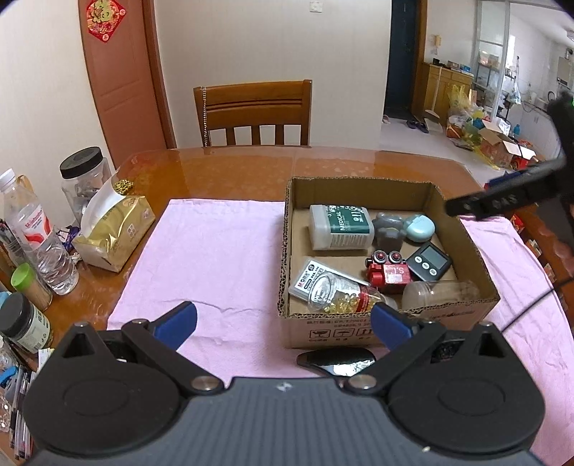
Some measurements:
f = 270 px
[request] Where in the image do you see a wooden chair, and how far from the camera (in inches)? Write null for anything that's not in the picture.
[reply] 253,111, 31.4 in
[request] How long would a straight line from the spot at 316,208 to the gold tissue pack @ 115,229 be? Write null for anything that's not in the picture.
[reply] Just about 12.2 in.
